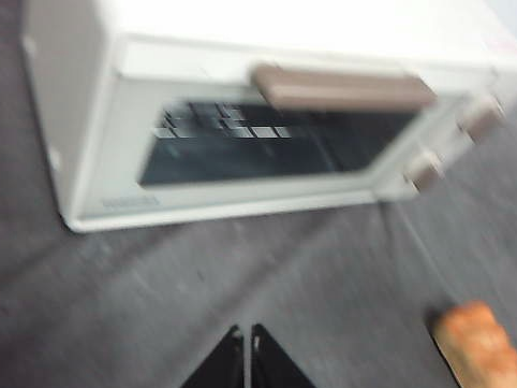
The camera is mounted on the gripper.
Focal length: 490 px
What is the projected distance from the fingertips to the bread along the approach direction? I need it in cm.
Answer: 22.9
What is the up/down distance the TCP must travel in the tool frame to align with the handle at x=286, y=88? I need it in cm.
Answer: up by 4.7
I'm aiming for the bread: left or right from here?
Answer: right
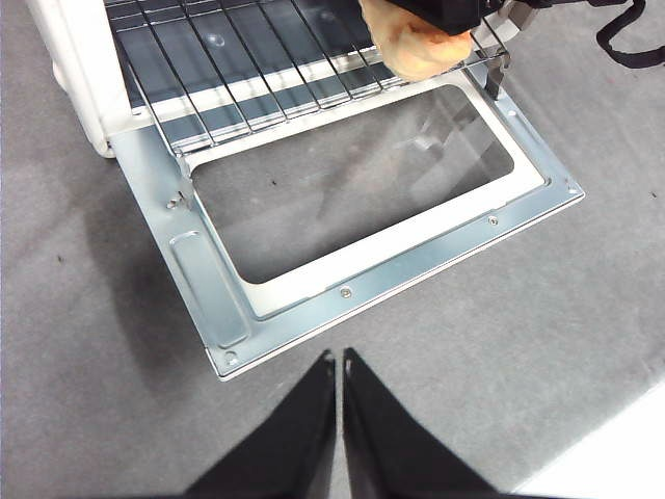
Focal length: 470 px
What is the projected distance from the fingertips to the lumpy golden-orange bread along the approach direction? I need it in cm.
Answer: 19.0
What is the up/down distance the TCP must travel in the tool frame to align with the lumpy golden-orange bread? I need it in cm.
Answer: up by 8.4
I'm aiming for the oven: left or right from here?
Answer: left
